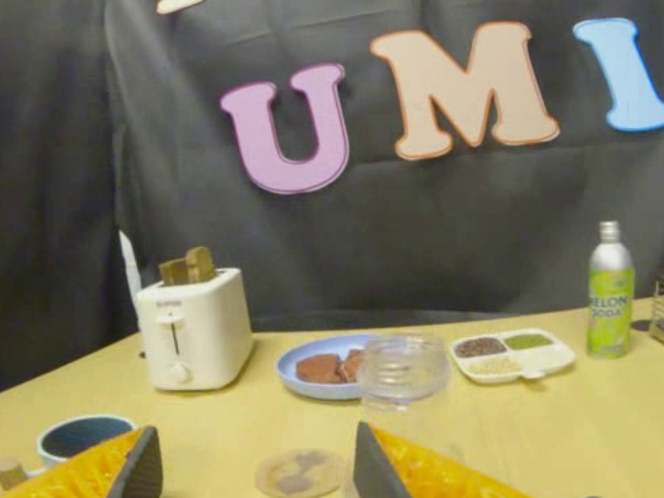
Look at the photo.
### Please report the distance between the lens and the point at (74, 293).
The point at (74, 293) sits about 92.1 cm away.

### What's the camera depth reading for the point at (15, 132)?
Estimated at 79.3 cm.

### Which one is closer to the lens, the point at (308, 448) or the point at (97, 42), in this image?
Going with the point at (308, 448).

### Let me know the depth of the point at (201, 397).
I'd estimate 54.8 cm.

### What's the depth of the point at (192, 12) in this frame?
It's about 107.4 cm away.

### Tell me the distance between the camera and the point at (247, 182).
104.8 cm.

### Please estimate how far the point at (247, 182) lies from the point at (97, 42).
I get 79.2 cm.

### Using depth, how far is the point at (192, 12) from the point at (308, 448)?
About 127.9 cm apart.

